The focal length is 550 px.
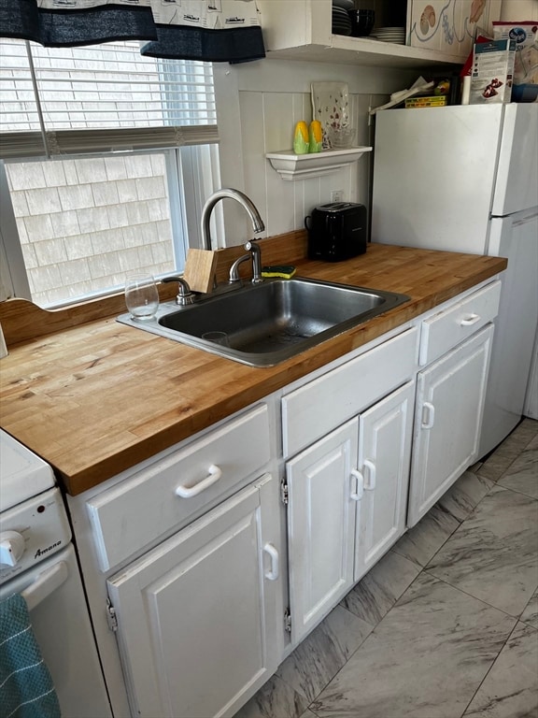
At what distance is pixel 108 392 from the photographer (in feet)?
3.53

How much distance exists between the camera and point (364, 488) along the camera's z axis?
153 cm

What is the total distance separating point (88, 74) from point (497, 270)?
1452mm

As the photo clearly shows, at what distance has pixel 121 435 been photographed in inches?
36.1

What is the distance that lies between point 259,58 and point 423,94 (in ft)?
3.06

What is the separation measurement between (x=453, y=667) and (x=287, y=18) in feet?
6.23

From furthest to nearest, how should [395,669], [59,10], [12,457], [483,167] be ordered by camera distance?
[483,167] > [395,669] > [59,10] > [12,457]

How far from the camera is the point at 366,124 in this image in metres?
2.31

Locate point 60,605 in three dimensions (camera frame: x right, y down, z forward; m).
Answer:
(-0.33, 0.39, 0.87)

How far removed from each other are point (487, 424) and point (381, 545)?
89 cm

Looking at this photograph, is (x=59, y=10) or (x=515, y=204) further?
(x=515, y=204)

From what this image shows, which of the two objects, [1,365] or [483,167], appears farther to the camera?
[483,167]

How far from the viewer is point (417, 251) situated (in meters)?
2.17

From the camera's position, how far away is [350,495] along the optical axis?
58.9 inches

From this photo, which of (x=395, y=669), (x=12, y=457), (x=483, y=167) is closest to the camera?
(x=12, y=457)

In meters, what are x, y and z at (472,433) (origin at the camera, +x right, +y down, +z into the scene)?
(0.80, 0.29, 2.17)

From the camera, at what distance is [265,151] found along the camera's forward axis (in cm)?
188

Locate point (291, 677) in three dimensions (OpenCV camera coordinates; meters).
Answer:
(0.06, 0.88, 1.52)

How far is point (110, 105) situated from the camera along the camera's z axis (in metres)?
1.44

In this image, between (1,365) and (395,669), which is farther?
(395,669)

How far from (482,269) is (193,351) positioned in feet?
3.65

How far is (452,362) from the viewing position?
1.83 meters

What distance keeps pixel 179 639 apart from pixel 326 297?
1.06 meters
